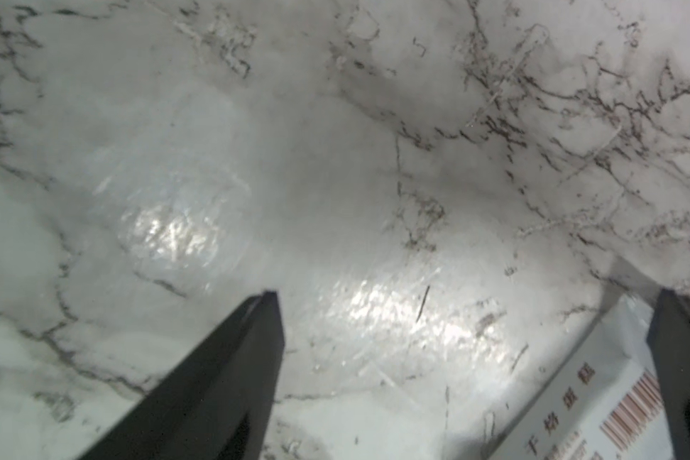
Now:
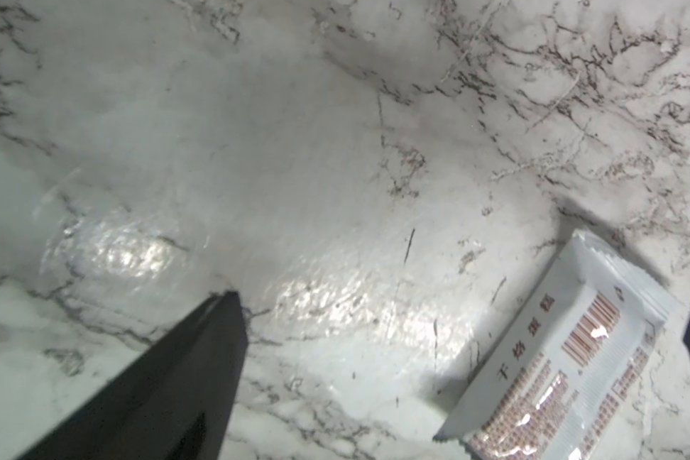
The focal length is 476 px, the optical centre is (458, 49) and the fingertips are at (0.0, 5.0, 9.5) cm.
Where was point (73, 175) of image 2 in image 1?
[70, 211]
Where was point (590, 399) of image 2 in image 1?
out of view
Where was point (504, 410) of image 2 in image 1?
out of view
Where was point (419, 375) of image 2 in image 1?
[427, 445]
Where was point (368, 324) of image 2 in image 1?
[375, 387]
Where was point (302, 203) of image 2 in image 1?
[309, 252]
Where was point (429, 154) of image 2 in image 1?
[449, 205]
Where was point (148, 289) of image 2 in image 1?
[143, 336]
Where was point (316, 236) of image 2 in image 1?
[323, 288]
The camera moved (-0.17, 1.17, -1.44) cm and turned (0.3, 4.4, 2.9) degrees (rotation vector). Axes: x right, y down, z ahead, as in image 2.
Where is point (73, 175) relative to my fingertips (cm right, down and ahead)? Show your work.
Same point in image 1: (70, 211)
Lens distortion: small
With the camera's turn undone = (70, 211) rotated by (-0.3, -4.4, -2.9) degrees = (14, 247)
Shift in y = 247 - 175 = 72 px
Pixels from centre = 247 - 49 = 198 px
Depth = (focal length * move down - pixels from centre * move ahead) / shift = (476 * 1.17 - 198 * (-1.44)) / 72 = (556.92 - (-285.12)) / 72 = 842.04 / 72 = 11.7 cm
Right of the camera: about -9.5 cm
Down from the camera: about 2.9 cm
Offset = (right, down, depth) - fingertips = (-9.5, 2.9, 11.7) - (0.0, 5.0, 9.5) = (-9.5, -2.1, 2.2) cm
Would the fingertips close on that exact spot? no
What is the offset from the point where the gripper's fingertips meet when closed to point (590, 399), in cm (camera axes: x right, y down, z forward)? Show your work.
Same point in image 1: out of view, so can't triangulate
Estimated depth: about 15.0 cm
Right of the camera: about 4.1 cm
Down from the camera: about 10.3 cm
Offset = (right, down, depth) - fingertips = (4.1, 10.3, 15.0) - (0.0, 5.0, 9.5) = (4.1, 5.3, 5.5) cm
Would the fingertips close on that exact spot? no
